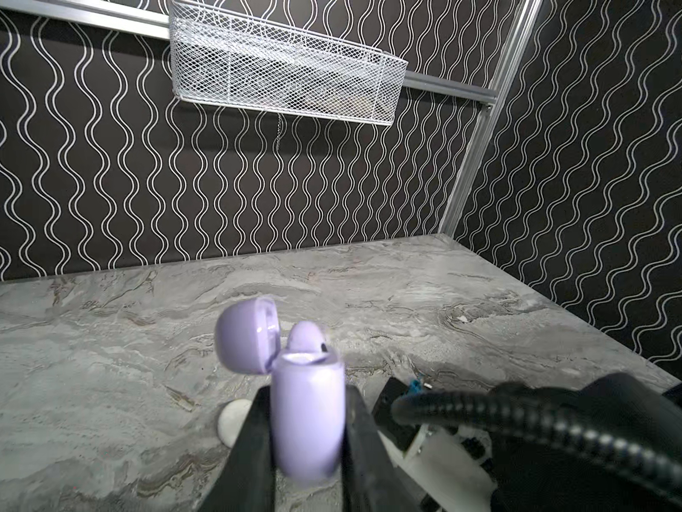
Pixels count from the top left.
The point at (x=131, y=126) sits 45 centimeters from the camera.
The range from the camera to the point at (x=374, y=85) is 51 centimeters.
The depth of the point at (x=484, y=181) is 92 centimeters.
The photo places the point at (x=100, y=43) at a depth of 38 centimeters.
The camera sees the point at (x=559, y=19) at a depth of 72 centimeters.
The point at (x=50, y=267) sits 48 centimeters from the camera.
Relative to the camera, the point at (x=111, y=34) sits at a depth of 39 centimeters.
Between the point at (x=131, y=126) and the point at (x=559, y=19), the distance is 98 centimeters.
